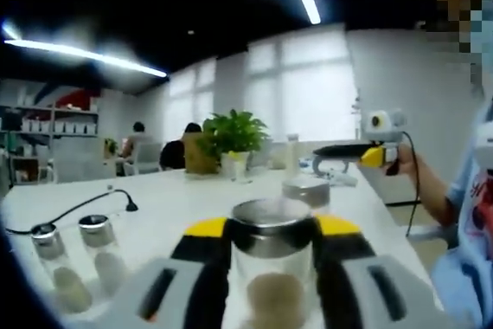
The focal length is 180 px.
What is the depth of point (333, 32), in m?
2.355
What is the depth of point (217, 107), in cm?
312.7
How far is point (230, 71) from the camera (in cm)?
304.4
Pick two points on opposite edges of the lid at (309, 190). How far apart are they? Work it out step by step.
Real span ≈ 5.6 cm
Opposite edges: (284, 181), (330, 198)
Span in pixels = sqrt((330 - 284)^2 + (198 - 181)^2) = 49 px
